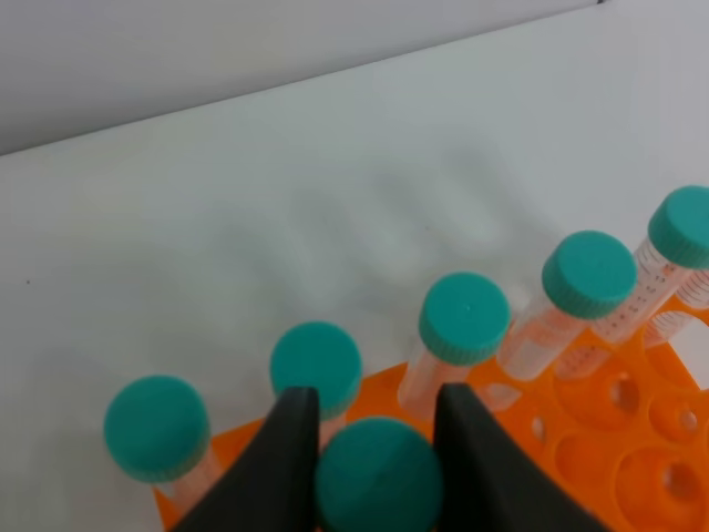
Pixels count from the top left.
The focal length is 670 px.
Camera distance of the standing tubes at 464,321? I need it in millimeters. 178 millimeters
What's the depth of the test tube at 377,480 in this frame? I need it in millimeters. 101 millimeters
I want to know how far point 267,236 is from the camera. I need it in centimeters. 33.5 centimeters
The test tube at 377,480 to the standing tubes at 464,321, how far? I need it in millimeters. 83 millimeters
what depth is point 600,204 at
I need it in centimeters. 35.5 centimeters
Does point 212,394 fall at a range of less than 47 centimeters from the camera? yes
